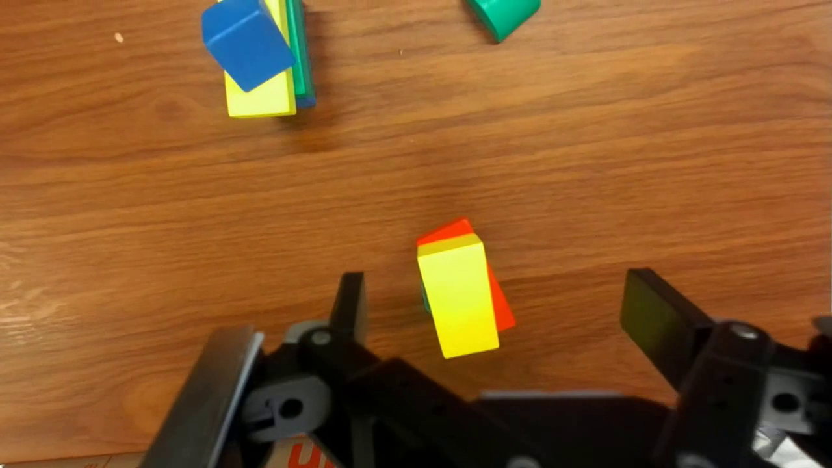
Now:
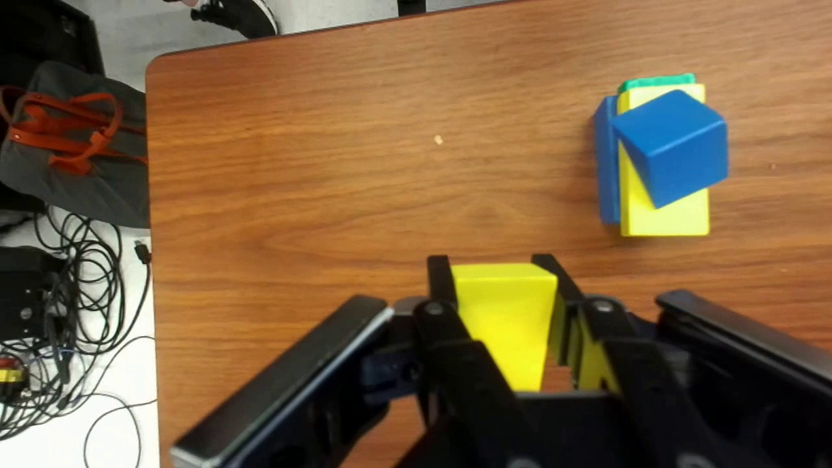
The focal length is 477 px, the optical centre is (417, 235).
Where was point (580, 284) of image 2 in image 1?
[256, 165]
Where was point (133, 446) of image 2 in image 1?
hidden
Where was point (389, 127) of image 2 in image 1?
[68, 27]
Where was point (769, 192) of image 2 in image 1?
[398, 76]
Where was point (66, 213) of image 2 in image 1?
out of view
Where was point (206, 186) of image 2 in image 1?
out of view
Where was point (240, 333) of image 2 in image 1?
out of view
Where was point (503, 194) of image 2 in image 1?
[185, 88]
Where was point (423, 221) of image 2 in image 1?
[117, 118]
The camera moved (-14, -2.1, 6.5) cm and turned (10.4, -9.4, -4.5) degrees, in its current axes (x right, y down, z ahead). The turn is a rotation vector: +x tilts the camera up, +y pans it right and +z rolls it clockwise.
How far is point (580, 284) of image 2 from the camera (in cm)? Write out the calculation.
In image 1: (256, 165)
Lens distortion: small
With the camera's turn undone = (256, 165) rotated by (-10.4, 9.4, 4.5) degrees = (343, 244)
Shift in x = 343 − 580 = -237 px
Pixels from centre = 343 − 417 = -74 px
Depth = (focal length × move right − pixels from centre × move ahead) / shift = (477 × (-14) − (-74) × 6.5) / (-237) = (-6678 − (-481)) / (-237) = -6197 / (-237) = 26.1 cm
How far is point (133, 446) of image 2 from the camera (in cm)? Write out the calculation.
In image 1: hidden, so can't triangulate
Depth ≈ 115.7 cm
